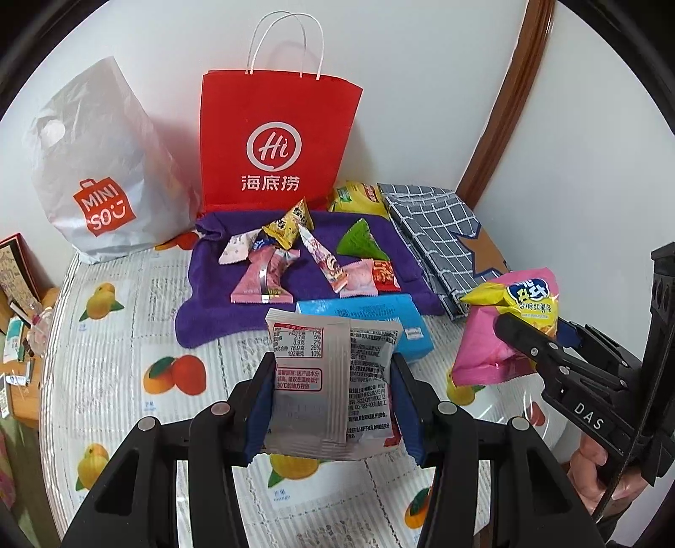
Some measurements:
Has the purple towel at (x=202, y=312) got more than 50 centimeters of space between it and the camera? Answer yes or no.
no

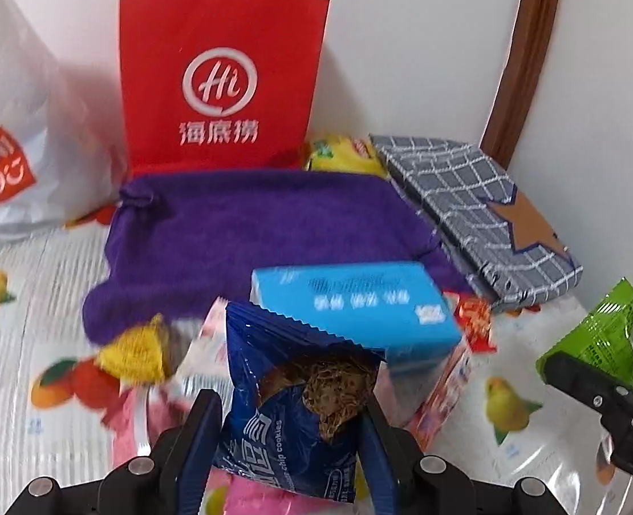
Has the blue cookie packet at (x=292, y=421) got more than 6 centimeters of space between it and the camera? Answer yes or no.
yes

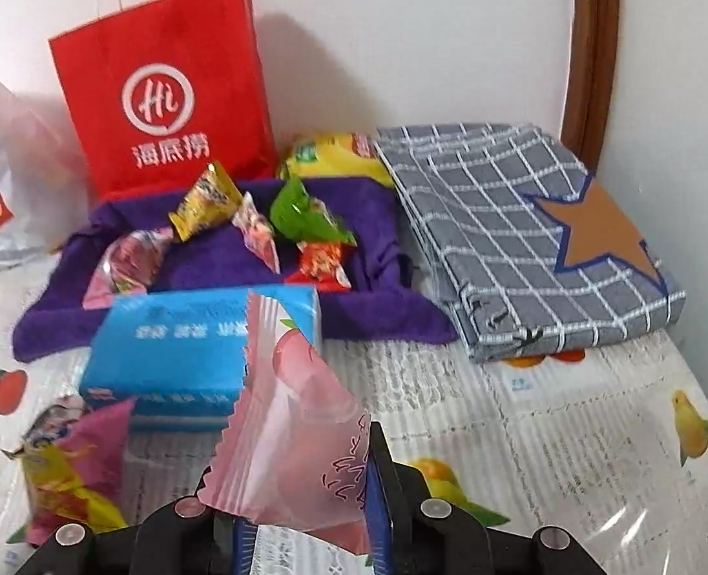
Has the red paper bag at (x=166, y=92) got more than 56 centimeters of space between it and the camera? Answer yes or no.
no

